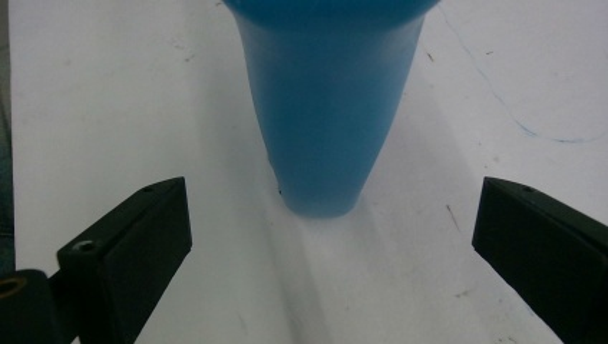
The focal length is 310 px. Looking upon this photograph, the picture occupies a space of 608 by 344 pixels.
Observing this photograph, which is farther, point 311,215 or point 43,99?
point 43,99

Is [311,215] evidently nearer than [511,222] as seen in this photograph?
No

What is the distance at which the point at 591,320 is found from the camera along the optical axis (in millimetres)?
63

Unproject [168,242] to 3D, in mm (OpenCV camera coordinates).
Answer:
(-36, 19, 83)

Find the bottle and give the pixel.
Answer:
(330,122)

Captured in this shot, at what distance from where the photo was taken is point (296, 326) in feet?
0.516

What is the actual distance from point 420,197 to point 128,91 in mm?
199

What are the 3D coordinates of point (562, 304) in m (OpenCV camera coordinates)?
(0.058, 0.030, 0.069)

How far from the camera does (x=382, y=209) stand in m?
0.175

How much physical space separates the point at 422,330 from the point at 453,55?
171mm

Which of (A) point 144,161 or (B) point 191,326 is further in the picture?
(A) point 144,161

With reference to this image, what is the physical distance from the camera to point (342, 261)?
0.547 ft

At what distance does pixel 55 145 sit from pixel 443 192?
0.790 feet

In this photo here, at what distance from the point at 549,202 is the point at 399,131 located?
0.387ft

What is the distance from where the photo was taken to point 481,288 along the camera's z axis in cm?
15.9

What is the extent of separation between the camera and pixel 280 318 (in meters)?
0.159

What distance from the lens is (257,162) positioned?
0.187 metres

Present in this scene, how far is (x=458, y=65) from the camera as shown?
20.4 centimetres
